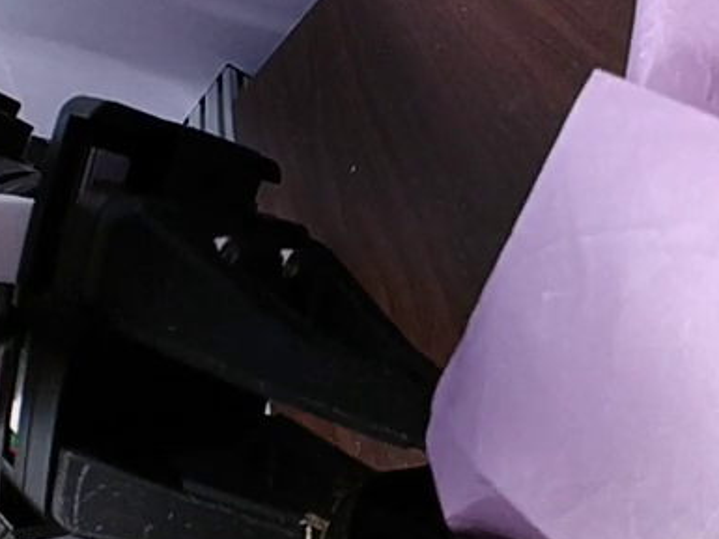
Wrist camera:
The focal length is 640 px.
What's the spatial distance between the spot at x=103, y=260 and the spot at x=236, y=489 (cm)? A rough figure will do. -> approx. 5 cm
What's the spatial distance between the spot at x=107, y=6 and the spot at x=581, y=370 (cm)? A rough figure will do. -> approx. 56 cm
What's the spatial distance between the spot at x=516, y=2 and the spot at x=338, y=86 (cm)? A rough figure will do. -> approx. 14 cm
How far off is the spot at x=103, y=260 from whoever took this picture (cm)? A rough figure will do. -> approx. 11 cm
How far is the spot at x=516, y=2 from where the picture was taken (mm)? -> approx. 291 mm
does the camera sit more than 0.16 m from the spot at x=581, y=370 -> no
